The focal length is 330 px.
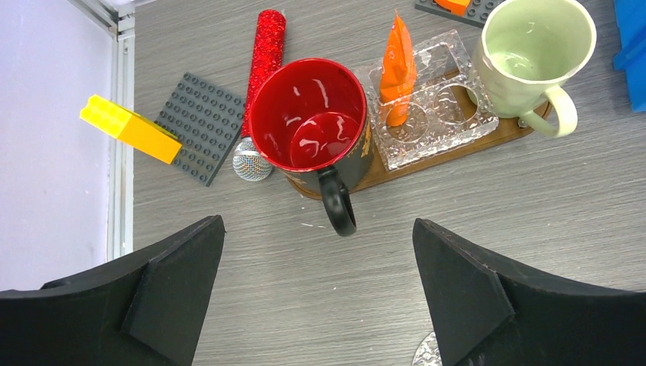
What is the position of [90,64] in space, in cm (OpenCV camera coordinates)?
(-38.0, -19.5, 53.2)

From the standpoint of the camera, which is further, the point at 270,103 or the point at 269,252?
the point at 269,252

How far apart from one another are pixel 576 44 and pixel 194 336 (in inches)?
14.22

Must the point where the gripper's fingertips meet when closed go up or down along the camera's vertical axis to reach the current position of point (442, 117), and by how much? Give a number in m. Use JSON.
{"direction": "up", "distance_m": 0.077}

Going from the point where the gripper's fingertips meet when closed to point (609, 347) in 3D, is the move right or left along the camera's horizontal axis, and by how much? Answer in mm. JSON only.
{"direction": "right", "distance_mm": 49}

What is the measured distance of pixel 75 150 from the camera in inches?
18.93

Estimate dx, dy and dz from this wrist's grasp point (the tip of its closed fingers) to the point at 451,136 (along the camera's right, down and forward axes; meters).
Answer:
(0.116, -0.059, 0.138)

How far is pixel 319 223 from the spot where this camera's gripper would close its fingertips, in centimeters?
25.0

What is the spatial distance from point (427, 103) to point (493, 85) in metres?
0.06

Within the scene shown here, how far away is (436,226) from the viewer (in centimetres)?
12.6

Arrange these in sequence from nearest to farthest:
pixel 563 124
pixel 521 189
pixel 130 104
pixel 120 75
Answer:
pixel 563 124 → pixel 521 189 → pixel 130 104 → pixel 120 75

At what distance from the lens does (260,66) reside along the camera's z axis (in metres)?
0.42

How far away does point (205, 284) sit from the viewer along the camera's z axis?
0.415ft

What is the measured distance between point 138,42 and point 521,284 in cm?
62.1

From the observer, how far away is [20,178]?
40.0 centimetres

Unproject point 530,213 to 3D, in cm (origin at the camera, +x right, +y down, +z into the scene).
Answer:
(22.4, 3.3, 35.2)

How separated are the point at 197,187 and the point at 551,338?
439 millimetres

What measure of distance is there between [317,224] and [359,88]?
7.20 inches

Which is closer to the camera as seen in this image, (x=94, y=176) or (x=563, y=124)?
(x=563, y=124)

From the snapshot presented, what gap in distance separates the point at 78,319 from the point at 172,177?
42.9cm

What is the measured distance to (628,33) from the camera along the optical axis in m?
0.35

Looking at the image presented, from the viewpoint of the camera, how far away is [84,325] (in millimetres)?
62

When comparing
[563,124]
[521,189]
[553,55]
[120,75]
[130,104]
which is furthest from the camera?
[120,75]

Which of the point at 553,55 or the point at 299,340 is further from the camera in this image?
the point at 299,340

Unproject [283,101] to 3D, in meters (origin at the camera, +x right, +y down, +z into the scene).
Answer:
(-0.039, -0.082, 0.330)

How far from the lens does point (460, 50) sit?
0.30 metres

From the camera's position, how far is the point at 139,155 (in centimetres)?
47.6
